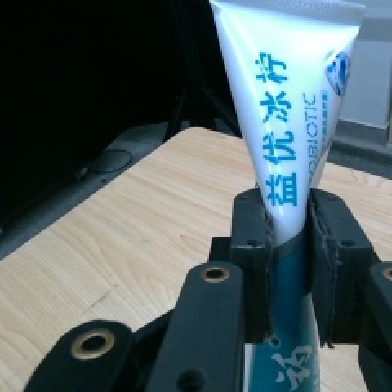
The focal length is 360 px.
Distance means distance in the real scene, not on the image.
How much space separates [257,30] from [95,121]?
1604 millimetres

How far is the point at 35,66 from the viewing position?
135.7 centimetres

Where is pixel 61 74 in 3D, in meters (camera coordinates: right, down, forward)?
(-0.494, -0.457, 1.425)

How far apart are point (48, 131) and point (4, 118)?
6.26 inches

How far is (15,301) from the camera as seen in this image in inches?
14.99

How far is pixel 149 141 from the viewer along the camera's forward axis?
192.7 cm

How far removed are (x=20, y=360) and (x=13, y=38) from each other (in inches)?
49.14

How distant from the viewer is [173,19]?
129.4 cm

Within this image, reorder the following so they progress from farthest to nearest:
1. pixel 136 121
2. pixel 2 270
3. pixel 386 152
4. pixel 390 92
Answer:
pixel 136 121, pixel 386 152, pixel 390 92, pixel 2 270

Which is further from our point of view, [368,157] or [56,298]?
[368,157]

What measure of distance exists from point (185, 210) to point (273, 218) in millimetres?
332

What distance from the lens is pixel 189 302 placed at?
0.06 meters

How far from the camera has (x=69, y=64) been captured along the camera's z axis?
1.43 meters

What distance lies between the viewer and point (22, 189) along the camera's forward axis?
1.51m

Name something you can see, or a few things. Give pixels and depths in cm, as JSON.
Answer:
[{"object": "tube", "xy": [288, 139], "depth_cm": 8.7}]

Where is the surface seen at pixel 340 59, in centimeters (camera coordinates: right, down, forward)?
(3.6, -3.4, 8.4)

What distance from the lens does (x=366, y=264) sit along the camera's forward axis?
70 mm

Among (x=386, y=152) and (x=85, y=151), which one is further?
(x=85, y=151)
